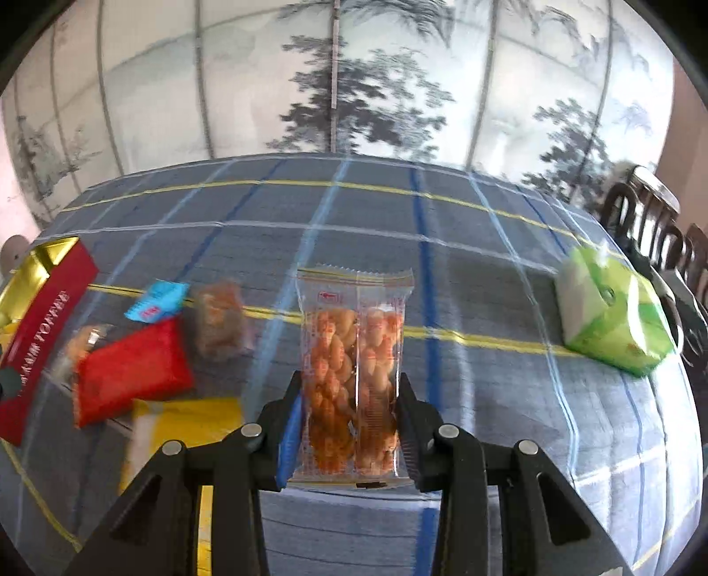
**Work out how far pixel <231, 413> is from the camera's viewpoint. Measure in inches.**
5.0 in.

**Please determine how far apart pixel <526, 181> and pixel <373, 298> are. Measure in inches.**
42.5 in.

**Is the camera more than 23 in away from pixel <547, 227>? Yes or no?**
No.

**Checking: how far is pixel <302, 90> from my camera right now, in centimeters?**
64.0 cm.

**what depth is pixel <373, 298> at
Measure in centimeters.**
12.0 cm.

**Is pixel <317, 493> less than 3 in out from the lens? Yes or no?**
No.

